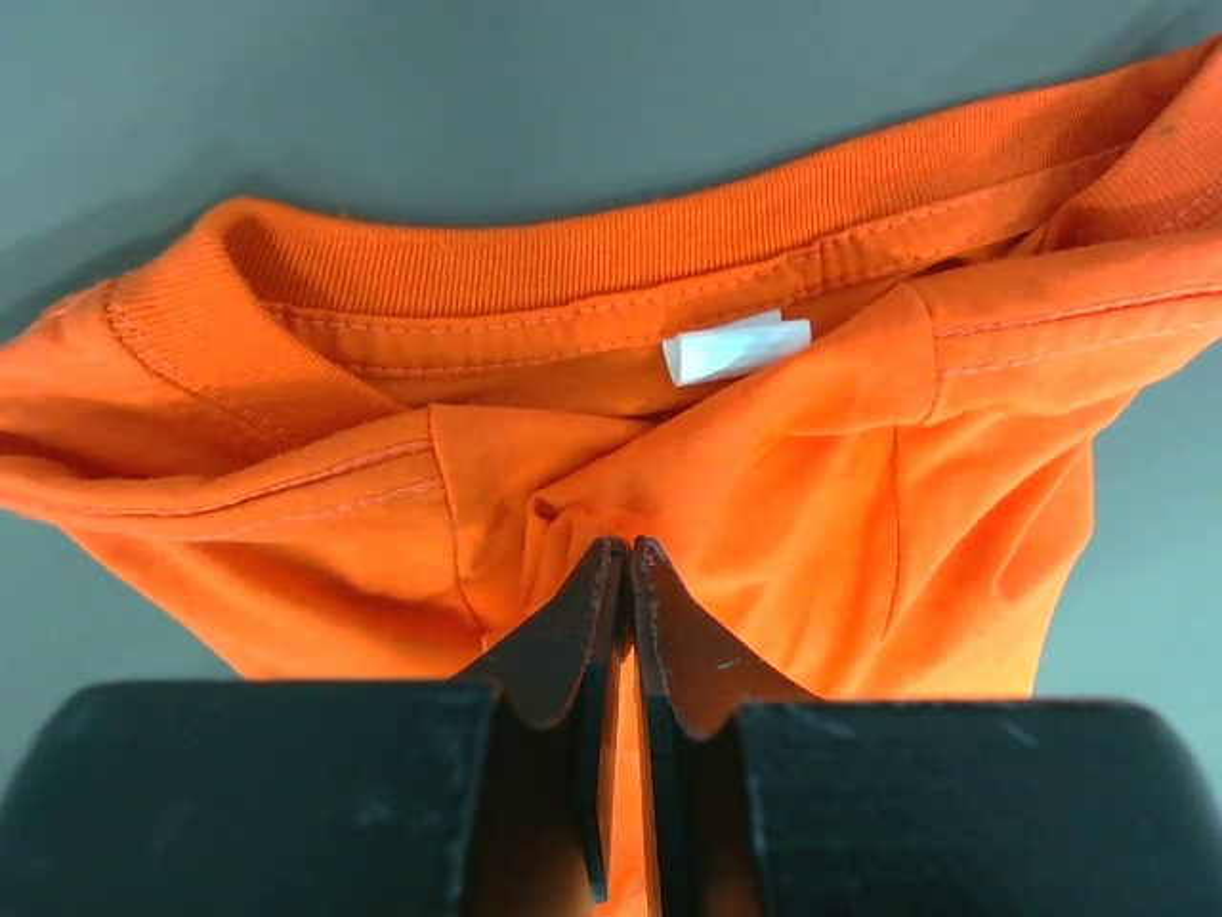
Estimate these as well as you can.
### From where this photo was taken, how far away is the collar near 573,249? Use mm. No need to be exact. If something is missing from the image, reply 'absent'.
131 mm from the camera.

